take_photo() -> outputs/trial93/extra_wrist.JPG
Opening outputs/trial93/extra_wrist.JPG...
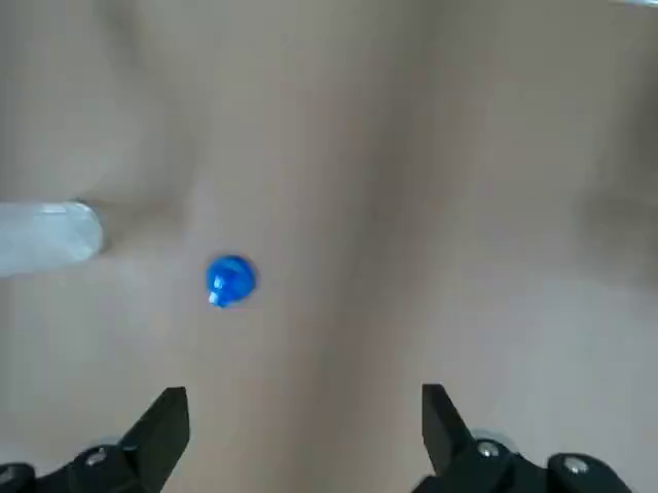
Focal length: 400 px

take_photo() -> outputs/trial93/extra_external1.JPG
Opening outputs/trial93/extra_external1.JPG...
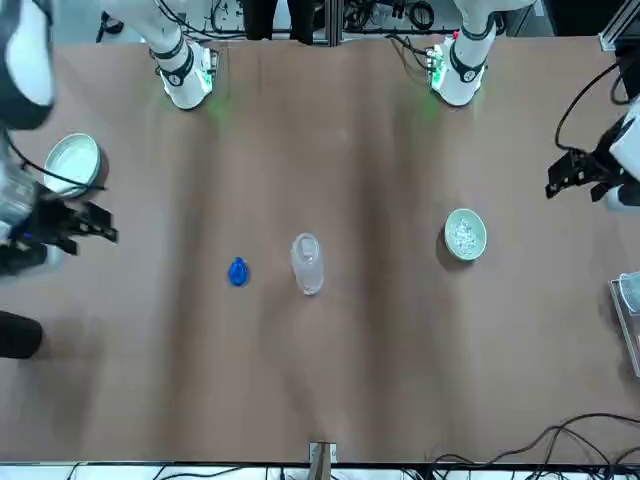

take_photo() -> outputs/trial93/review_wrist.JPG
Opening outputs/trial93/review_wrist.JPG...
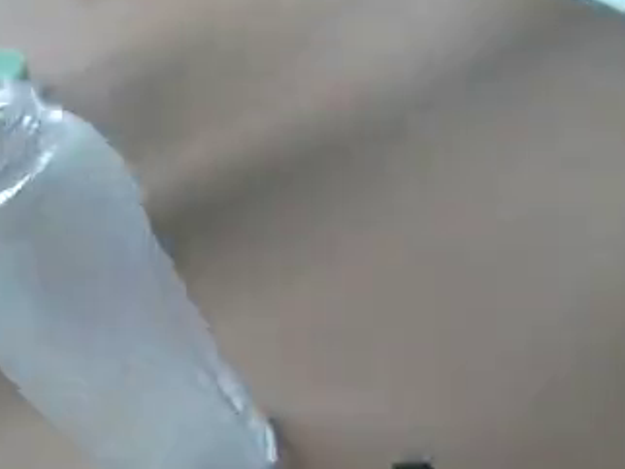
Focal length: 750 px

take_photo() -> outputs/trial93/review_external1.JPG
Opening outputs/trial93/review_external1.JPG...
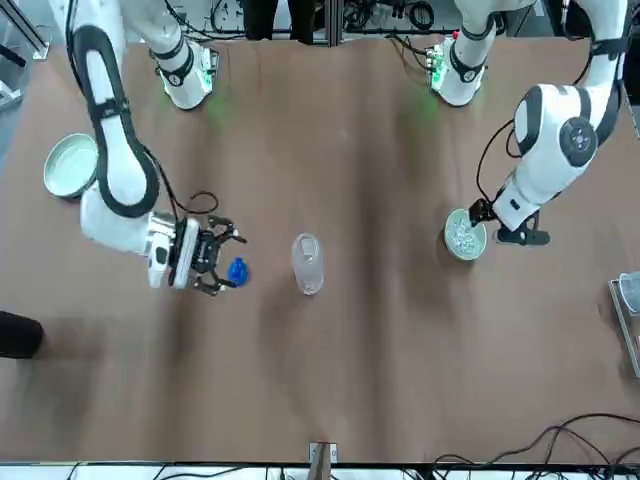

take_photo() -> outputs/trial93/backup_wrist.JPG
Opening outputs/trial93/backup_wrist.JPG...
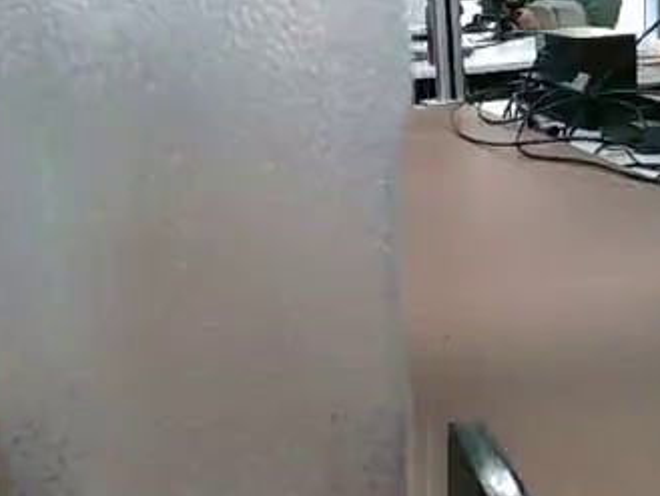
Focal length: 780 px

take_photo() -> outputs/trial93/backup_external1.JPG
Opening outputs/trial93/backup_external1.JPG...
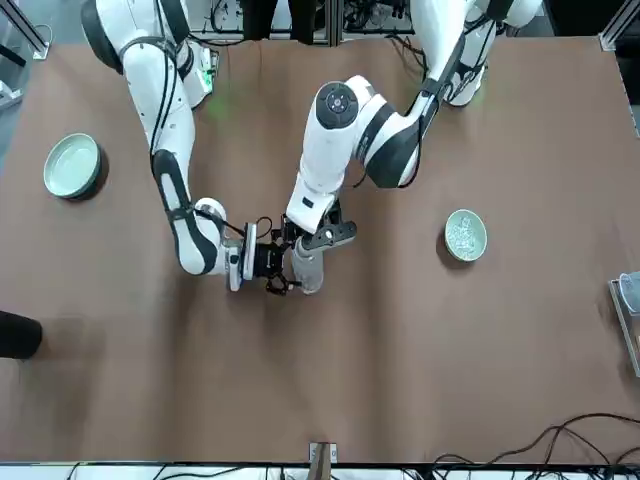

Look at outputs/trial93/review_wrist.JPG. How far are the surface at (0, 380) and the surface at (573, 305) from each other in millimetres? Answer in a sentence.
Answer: The vector from the surface at (0, 380) to the surface at (573, 305) has a length of 366 millimetres.
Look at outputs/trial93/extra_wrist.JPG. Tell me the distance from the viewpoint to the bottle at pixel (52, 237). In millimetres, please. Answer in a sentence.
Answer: The distance from the camera to the bottle at pixel (52, 237) comes out to 484 millimetres.
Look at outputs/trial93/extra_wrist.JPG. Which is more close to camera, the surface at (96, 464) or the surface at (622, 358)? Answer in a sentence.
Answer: Of the surface at (96, 464) and the surface at (622, 358), the one in front from the camera's view is the surface at (96, 464).
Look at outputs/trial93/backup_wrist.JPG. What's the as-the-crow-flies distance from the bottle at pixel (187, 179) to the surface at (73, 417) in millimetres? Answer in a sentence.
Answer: The bottle at pixel (187, 179) and the surface at (73, 417) sit about 43 millimetres from each other.
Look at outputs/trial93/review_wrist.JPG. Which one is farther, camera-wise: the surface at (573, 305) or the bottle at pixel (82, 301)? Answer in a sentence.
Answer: Between the surface at (573, 305) and the bottle at pixel (82, 301), the object deeper in the scene is the surface at (573, 305).
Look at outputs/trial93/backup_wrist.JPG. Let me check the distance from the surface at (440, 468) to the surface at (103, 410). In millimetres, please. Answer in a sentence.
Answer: The actual distance between the surface at (440, 468) and the surface at (103, 410) is close to 247 millimetres.
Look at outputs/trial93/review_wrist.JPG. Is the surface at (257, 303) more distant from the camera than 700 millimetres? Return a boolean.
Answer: false
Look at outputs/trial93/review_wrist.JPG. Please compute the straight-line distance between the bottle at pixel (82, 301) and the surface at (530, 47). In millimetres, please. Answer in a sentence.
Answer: The distance of the bottle at pixel (82, 301) from the surface at (530, 47) is about 447 millimetres.
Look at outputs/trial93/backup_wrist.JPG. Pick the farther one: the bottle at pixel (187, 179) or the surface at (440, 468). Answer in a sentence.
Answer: From the camera's viewpoint, the farther of the bottle at pixel (187, 179) and the surface at (440, 468) is the surface at (440, 468).
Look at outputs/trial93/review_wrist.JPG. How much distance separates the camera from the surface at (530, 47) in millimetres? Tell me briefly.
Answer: The surface at (530, 47) is at a depth of 595 millimetres.
